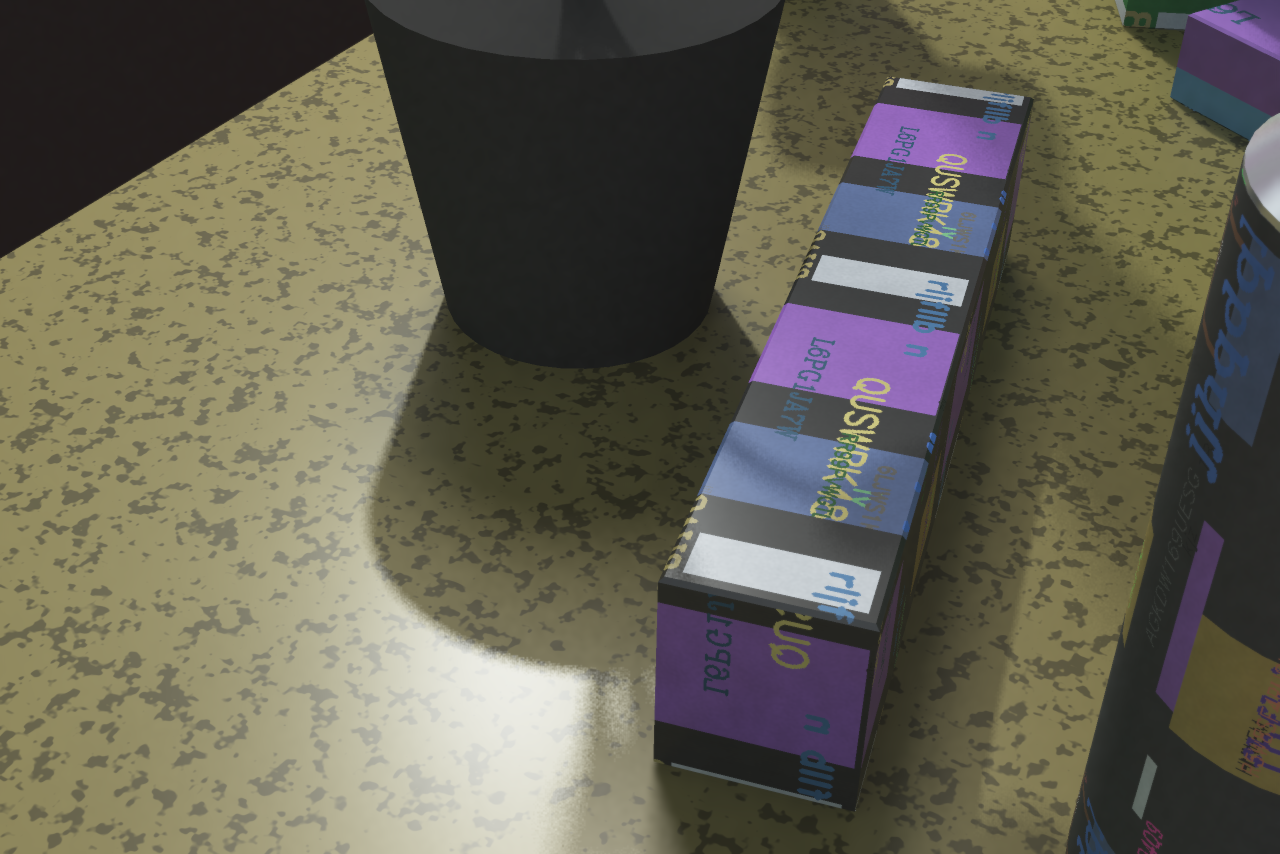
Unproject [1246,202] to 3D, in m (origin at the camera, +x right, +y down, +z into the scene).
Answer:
(0.070, -0.026, 0.194)

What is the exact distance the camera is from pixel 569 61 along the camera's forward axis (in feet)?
1.067

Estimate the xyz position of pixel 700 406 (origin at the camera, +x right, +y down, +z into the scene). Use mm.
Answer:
(13, -5, 375)

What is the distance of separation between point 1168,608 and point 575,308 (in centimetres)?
17.9

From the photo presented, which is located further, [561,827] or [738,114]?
[738,114]

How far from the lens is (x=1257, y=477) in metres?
0.199

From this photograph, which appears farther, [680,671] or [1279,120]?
[680,671]

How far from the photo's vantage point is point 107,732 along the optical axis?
297 millimetres

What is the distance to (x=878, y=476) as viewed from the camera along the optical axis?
287 millimetres

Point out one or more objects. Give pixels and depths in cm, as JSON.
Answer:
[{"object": "box", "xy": [840, 457], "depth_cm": 29.1}]

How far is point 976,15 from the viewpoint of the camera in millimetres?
545

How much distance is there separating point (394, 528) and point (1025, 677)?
12.7 centimetres

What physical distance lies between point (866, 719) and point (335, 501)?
0.130 meters

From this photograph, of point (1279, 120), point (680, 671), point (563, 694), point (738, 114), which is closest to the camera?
point (1279, 120)

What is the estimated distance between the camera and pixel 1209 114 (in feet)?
1.598

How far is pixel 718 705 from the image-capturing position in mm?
279

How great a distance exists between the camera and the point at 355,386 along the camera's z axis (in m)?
0.380
